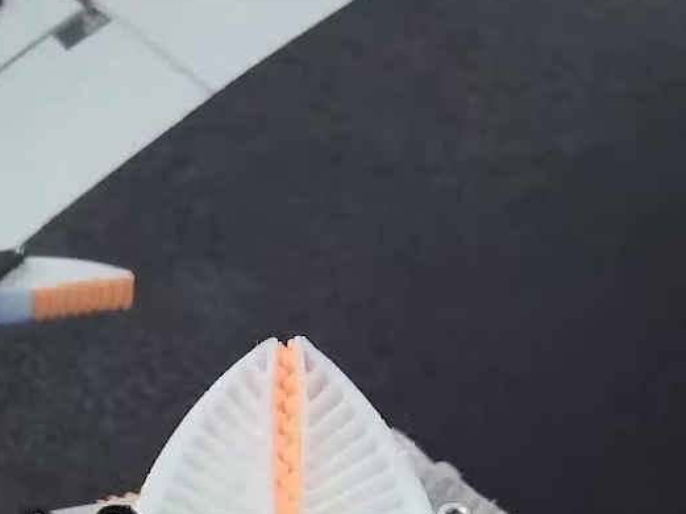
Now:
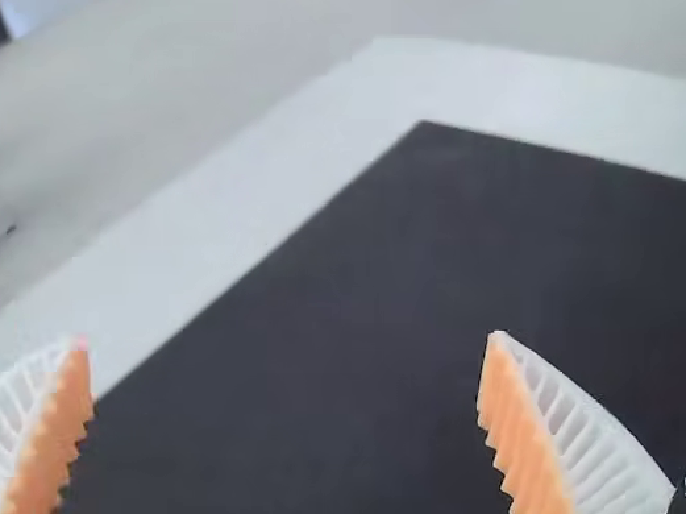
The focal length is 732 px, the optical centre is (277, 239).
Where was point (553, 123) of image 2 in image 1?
out of view
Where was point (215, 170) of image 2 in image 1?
out of view
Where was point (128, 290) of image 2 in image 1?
out of view
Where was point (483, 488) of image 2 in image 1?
out of view
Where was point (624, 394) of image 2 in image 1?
out of view
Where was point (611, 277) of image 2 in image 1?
out of view
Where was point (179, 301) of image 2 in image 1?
out of view
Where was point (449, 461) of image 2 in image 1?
out of view
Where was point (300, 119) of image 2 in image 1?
out of view
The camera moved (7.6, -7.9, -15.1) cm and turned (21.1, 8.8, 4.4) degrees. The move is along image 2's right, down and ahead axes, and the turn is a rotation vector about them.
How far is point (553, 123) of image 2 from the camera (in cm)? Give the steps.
Match in image 1: out of view, so can't triangulate
Depth ≈ 81.8 cm
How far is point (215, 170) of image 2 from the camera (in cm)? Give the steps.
Match in image 1: out of view, so can't triangulate
Depth ≈ 93.1 cm
